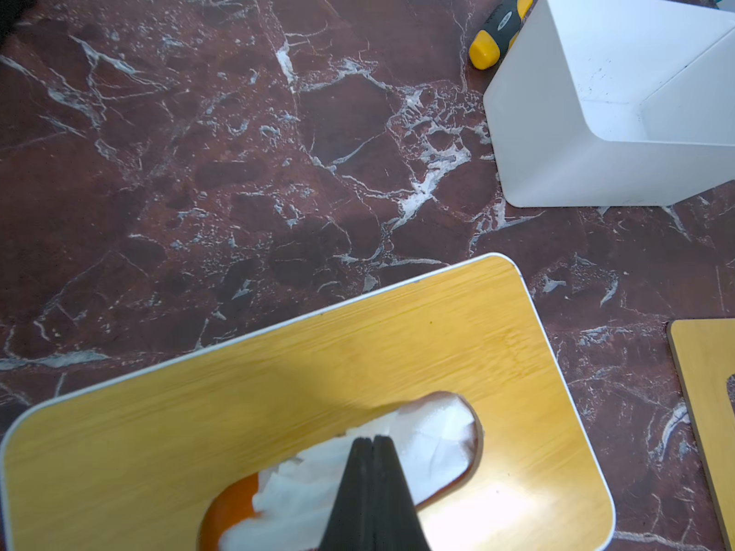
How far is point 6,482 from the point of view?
0.328 ft

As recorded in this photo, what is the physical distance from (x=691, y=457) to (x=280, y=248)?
1.231 feet

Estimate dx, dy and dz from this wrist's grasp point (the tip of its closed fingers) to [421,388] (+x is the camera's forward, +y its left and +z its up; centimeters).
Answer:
(3.7, -2.2, 0.5)

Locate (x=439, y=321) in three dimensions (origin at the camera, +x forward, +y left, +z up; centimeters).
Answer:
(14.2, -3.3, -2.0)

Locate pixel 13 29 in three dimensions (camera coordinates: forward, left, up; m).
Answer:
(0.237, 0.270, 0.176)

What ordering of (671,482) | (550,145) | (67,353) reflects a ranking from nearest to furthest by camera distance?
(67,353) → (550,145) → (671,482)

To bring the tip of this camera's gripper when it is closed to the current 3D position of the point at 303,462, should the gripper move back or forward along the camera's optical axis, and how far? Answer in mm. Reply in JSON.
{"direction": "forward", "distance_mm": 20}

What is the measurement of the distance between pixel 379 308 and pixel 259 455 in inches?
2.77

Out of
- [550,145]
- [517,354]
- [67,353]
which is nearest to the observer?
[517,354]

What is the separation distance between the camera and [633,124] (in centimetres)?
34.4

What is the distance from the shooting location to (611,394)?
0.26 m

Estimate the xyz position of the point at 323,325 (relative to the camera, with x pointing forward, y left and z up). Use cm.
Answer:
(13.1, 1.8, -2.0)

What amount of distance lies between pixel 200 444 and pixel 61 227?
0.644ft

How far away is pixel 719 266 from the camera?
1.041ft

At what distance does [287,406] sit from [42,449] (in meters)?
0.08

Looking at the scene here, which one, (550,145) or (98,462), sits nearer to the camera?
(98,462)

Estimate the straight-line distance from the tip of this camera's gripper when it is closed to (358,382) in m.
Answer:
0.03

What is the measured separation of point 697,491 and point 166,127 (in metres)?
0.51

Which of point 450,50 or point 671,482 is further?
point 450,50

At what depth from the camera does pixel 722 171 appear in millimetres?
253

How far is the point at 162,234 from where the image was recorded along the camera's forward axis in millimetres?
221

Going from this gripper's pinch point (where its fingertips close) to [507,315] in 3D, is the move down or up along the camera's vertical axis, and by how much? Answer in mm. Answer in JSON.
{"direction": "up", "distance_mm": 32}

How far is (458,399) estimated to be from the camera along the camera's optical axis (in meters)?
0.13

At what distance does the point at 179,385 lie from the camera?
116 mm

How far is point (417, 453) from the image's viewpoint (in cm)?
12.1

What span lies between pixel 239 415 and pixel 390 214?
7.29 inches

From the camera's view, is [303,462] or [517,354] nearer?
[303,462]
